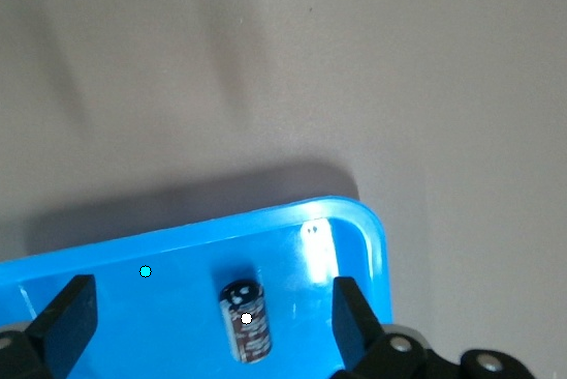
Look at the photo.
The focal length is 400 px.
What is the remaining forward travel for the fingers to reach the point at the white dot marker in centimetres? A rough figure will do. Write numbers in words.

Eight centimetres.

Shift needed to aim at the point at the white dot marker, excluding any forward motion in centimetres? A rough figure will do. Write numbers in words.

One centimetre to the right, five centimetres down.

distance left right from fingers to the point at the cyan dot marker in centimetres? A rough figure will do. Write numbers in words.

Five centimetres to the left.

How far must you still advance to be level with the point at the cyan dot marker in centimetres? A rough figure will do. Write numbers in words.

Ten centimetres.

